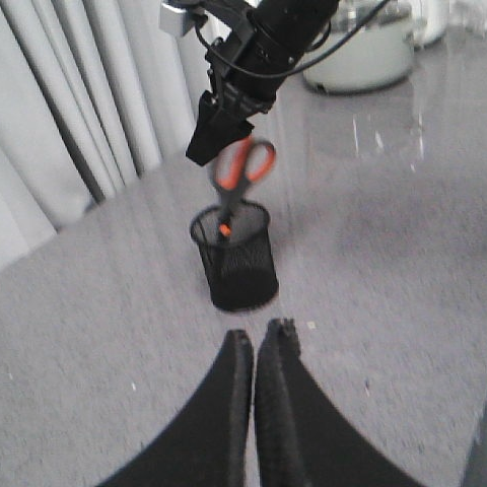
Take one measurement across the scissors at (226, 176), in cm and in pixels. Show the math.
Physical size ≈ 4.4 cm
Opposite edges: (211, 167), (247, 189)
Apparent size = sqrt((247 - 211)^2 + (189 - 167)^2) = 42 px
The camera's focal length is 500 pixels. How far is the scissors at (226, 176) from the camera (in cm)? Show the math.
Distance = focal length * physical size / apparent size = 500 * 4.4 / 42 = 52.4 cm
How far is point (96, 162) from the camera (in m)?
0.837
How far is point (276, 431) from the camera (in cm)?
7.7
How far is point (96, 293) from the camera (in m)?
0.629
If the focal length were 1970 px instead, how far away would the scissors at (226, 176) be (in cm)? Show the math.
Distance = focal length * physical size / apparent size = 1970 * 4.4 / 42 = 206.4 cm
